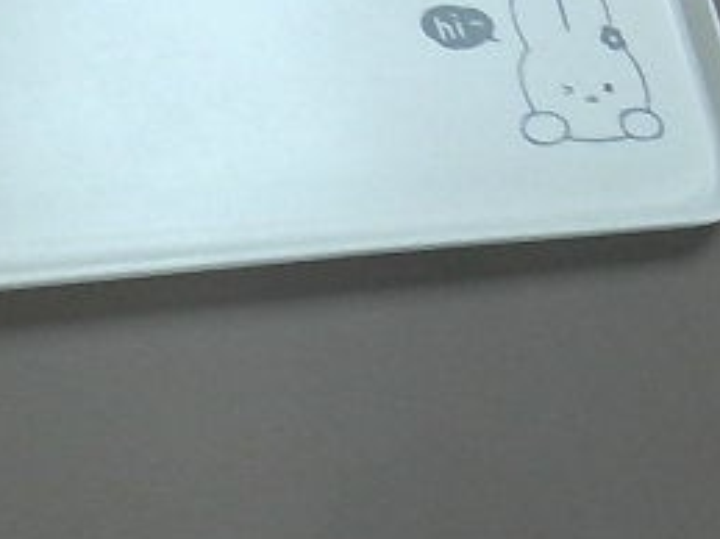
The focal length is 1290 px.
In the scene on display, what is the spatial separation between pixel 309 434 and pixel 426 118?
4.50 inches

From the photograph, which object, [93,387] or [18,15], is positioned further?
[18,15]

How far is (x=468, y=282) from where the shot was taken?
39.8 cm

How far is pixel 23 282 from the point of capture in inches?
12.81

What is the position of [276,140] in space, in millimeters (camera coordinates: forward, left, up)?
(384, 25, 38)

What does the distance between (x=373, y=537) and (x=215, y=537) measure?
0.05m

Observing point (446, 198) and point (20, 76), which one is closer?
point (20, 76)

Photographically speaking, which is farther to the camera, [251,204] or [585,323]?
[585,323]

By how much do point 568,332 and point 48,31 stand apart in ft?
0.59

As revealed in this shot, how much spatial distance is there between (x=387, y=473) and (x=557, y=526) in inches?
2.26

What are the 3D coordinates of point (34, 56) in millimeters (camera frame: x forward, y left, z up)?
(358, 90, 59)

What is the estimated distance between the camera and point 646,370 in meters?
0.42

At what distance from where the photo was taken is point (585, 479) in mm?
392

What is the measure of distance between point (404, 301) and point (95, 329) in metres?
0.10

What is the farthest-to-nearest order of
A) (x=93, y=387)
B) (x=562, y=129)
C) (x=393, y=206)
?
(x=562, y=129) > (x=393, y=206) > (x=93, y=387)

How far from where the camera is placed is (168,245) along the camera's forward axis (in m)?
0.36

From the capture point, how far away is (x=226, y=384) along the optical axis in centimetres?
35.1

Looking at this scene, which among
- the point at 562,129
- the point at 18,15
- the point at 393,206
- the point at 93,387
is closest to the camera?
the point at 93,387

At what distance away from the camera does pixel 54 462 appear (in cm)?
32.2

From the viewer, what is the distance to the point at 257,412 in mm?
352

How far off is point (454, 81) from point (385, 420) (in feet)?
0.39

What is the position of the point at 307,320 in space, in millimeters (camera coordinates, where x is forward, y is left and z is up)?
(369, 15, -15)

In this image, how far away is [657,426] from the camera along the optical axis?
0.41m
